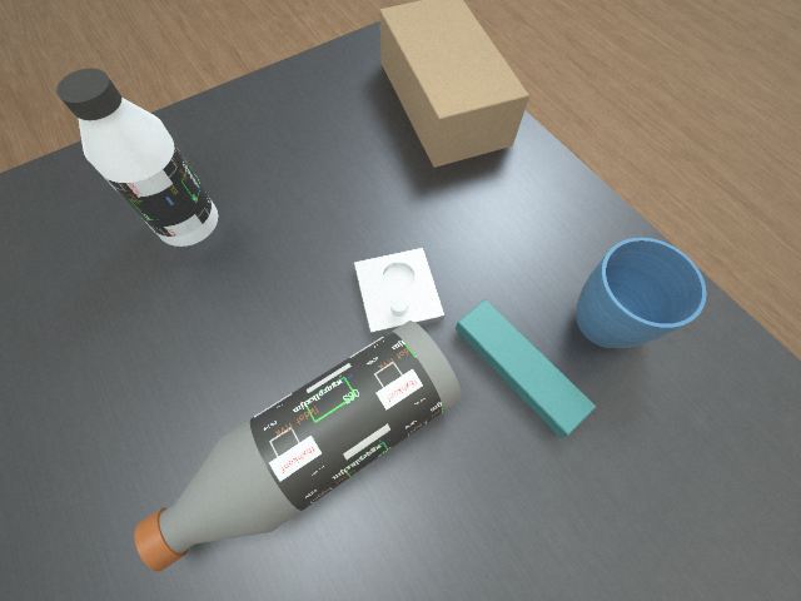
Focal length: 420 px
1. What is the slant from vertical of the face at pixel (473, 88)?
About 90°.
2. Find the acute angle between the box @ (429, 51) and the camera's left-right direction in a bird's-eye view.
About 70°.
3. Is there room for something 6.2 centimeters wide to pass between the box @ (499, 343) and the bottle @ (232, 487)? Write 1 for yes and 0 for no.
0
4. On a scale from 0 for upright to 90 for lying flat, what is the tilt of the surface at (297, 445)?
About 83°.
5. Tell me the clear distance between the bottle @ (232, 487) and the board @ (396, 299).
About 1.5 centimeters.
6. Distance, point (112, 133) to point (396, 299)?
About 21.6 centimeters.
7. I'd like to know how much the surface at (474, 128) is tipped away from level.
About 90°.
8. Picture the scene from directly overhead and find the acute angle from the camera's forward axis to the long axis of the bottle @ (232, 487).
About 56°.
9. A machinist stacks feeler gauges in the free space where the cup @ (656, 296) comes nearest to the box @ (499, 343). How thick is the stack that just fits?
About 3.9 centimeters.
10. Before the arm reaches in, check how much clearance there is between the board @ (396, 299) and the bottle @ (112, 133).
About 13.3 centimeters.
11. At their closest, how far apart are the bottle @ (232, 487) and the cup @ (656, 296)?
About 11.2 centimeters.
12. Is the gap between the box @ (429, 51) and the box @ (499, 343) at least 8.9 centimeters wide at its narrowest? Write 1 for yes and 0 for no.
1
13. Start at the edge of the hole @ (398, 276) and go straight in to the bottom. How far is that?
About 0.7 centimeters.
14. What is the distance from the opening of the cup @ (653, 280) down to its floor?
About 6.7 centimeters.
